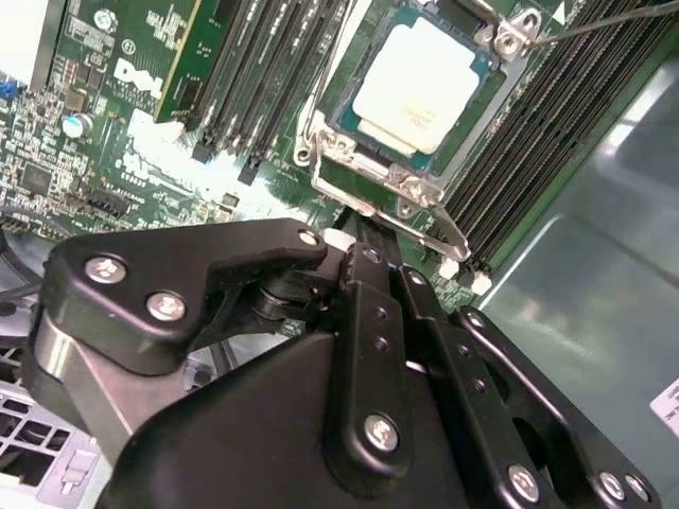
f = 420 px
For the point at [626, 195] and the point at [196, 398], which is farther from the camera?

Looks like the point at [626, 195].

Work out how far the point at [494, 367] is from the point at [312, 439].

About 6.2 centimetres, straight-line.

Give me the range from the camera to the point at [90, 365].

The point at [90, 365] sits about 6.4 centimetres away.

